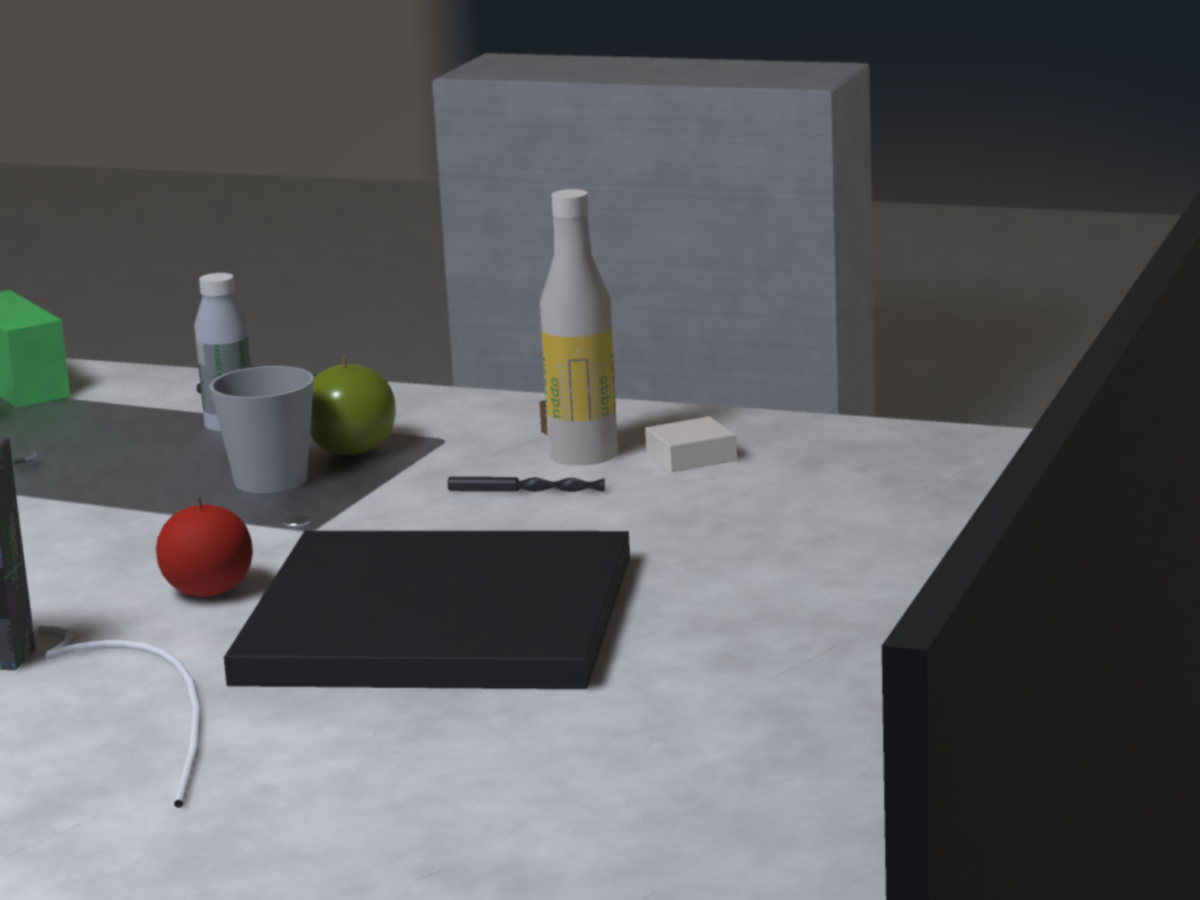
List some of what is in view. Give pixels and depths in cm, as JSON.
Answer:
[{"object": "bottle", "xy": [219, 338], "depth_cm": 247.5}]

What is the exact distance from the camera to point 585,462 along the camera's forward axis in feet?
7.78

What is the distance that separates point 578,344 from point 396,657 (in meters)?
0.47

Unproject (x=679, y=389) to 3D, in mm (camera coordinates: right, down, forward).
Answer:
(130, -99, 4558)

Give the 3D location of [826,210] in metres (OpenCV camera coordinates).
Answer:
(0.356, -0.376, 4.364)

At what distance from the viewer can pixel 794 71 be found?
445.1 centimetres

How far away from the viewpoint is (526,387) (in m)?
4.66

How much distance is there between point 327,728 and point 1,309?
0.90 m

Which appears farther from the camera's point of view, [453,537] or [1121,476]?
[453,537]

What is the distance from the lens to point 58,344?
8.536 feet

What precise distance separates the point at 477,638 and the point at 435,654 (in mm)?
38

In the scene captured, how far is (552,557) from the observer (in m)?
2.11

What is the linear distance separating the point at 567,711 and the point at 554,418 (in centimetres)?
51.3

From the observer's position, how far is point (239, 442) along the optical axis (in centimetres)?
232.5

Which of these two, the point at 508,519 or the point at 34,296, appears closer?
the point at 508,519

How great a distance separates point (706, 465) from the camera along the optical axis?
92.69 inches

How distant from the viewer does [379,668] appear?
6.384 ft

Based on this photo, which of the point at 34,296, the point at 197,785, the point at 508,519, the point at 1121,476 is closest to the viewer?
the point at 1121,476
